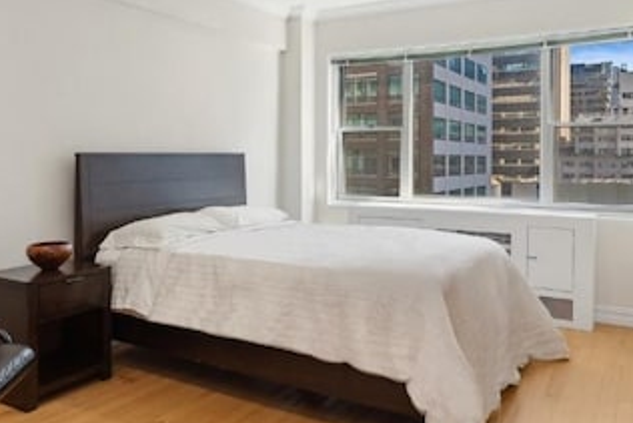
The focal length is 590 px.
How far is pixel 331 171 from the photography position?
5.92 metres

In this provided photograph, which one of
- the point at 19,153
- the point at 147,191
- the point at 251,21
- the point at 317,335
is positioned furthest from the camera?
the point at 251,21

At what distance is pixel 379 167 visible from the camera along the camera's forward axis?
5797 millimetres

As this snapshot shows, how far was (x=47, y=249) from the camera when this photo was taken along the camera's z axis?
10.5ft

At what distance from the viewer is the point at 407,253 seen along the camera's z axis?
3.18 meters

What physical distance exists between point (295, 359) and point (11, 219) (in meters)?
1.85

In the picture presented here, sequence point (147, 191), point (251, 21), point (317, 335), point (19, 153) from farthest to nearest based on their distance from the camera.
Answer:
point (251, 21)
point (147, 191)
point (19, 153)
point (317, 335)

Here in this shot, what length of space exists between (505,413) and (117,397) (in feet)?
6.65

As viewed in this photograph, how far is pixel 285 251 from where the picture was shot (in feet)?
10.9

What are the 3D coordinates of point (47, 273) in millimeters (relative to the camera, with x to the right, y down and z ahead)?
(-1467, 330, 3198)

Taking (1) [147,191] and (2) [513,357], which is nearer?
(2) [513,357]

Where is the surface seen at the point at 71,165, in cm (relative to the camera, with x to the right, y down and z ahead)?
(-157, -30, 372)

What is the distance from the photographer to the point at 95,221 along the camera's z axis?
3739 millimetres

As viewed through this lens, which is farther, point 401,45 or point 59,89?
point 401,45

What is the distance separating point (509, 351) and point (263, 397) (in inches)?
54.2

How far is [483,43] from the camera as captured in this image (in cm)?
502

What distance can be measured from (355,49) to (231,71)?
1.30 metres

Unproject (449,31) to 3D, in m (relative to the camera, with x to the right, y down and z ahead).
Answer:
(1.16, -1.59, 5.14)

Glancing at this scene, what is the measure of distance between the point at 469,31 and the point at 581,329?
8.38ft

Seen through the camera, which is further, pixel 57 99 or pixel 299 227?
pixel 299 227

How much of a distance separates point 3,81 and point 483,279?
9.44ft

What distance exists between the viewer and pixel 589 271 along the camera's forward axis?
4.47 meters

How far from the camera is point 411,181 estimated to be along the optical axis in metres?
5.63
